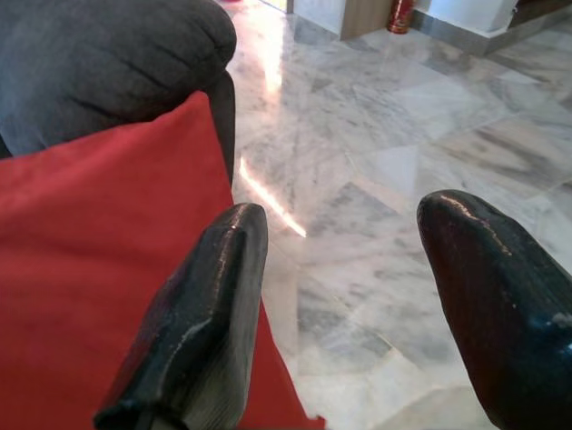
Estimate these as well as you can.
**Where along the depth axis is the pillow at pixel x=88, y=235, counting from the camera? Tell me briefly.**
About 310 millimetres.

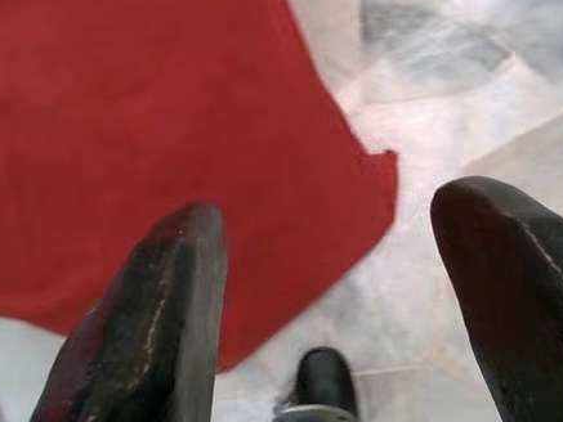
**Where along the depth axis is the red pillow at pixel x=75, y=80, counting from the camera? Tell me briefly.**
About 321 millimetres.

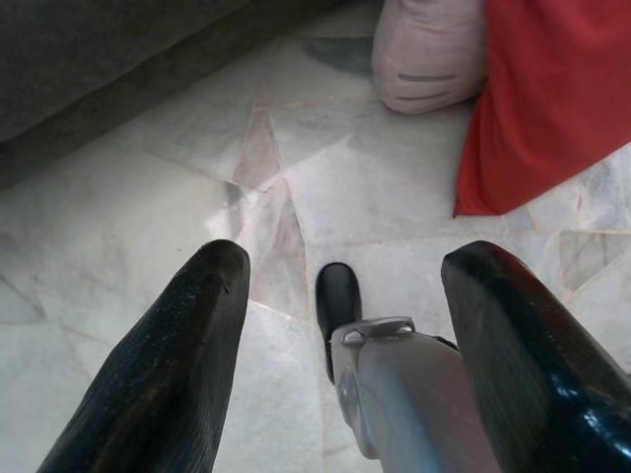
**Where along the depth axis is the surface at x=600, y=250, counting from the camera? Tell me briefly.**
About 651 millimetres.

